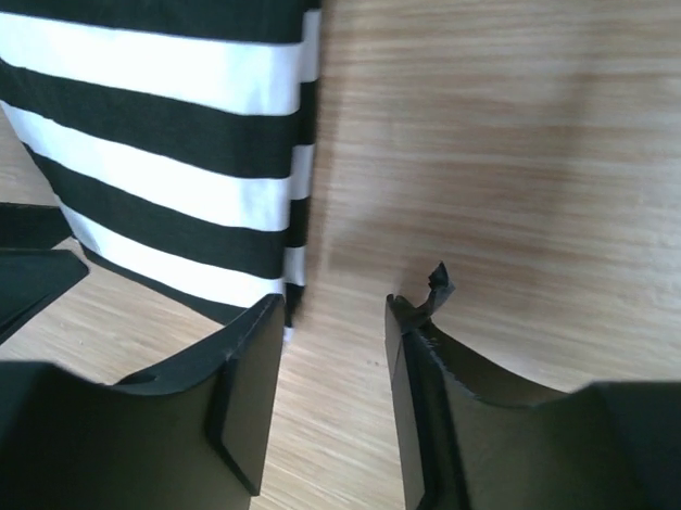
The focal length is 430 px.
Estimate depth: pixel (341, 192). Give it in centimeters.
14.5 cm
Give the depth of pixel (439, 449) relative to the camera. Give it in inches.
3.0 in
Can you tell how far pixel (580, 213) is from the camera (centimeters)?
11.1 cm
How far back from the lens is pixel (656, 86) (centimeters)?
9.3 cm
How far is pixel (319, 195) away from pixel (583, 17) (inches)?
3.5 in
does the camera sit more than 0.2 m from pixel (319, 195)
No
